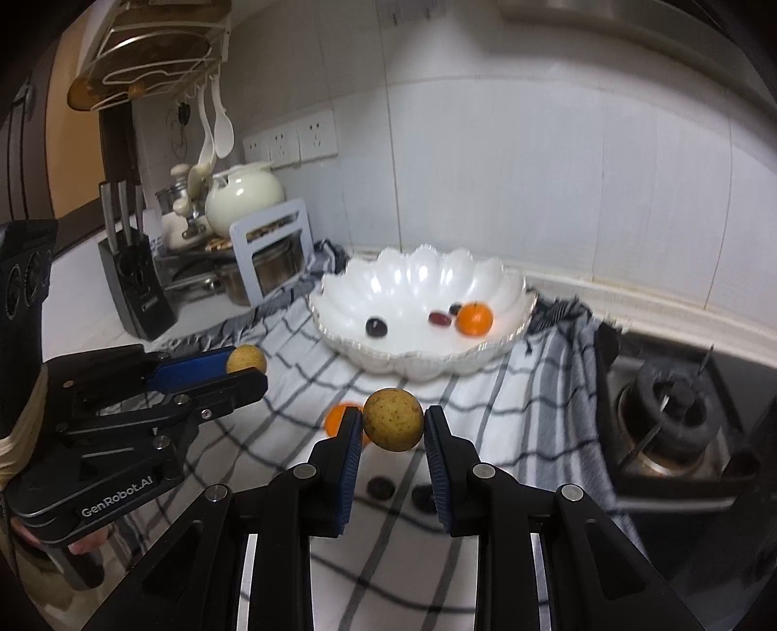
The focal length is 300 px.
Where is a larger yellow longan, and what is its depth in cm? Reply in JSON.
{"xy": [392, 415], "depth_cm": 11.4}
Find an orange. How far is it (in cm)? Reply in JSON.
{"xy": [476, 318], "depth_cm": 36.0}
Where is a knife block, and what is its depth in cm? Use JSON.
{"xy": [141, 303], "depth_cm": 43.1}
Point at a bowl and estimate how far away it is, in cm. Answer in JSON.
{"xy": [397, 288], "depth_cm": 46.8}
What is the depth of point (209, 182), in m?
0.430
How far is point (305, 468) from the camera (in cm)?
7.9
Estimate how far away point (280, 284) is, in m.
0.529
